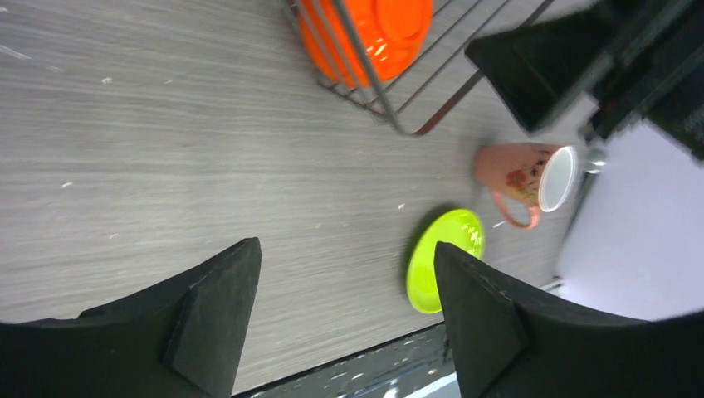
Question: Depth reading at the spot at (506, 224)?
Answer: 593 mm

Question: Measure the spot at (183, 69) to the spot at (242, 37), straight line.
Answer: 52 mm

Question: Depth difference? the spot at (482, 16) vs. the spot at (359, 130).
Answer: 65 mm

